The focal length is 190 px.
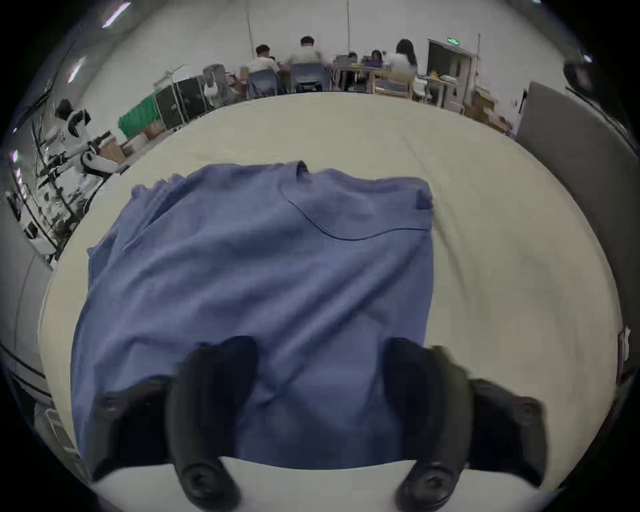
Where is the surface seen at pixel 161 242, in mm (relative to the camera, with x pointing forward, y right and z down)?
(173, -189, -17)

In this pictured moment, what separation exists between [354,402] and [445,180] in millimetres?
272

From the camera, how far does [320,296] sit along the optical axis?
0.142m

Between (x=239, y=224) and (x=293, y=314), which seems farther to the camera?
(x=239, y=224)

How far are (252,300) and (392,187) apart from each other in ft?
0.605

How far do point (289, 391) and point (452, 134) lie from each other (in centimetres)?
63.1

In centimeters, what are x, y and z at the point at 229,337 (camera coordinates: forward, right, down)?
(12.9, -7.0, 6.3)

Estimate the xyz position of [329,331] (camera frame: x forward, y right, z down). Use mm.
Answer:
(130, 7, 54)

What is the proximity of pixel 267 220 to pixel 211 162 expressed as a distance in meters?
0.210

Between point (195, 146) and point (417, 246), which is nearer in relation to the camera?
point (417, 246)

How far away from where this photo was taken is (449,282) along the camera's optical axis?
12.5 centimetres

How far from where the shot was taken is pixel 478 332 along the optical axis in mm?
99

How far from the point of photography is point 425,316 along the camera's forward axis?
5.38 inches

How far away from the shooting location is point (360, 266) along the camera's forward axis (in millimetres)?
150

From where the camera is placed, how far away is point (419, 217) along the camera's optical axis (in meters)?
0.170

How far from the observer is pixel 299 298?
14.1cm

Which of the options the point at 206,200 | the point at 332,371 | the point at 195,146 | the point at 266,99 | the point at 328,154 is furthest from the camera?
the point at 266,99

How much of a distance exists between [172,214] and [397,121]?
0.518 meters

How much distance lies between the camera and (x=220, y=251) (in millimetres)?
160

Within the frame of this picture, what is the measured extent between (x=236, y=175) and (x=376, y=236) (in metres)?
0.190

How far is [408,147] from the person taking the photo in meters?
0.270

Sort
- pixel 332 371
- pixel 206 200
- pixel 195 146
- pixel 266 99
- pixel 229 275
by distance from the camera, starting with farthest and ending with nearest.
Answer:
pixel 266 99
pixel 195 146
pixel 206 200
pixel 229 275
pixel 332 371

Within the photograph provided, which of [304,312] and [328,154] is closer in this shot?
[304,312]
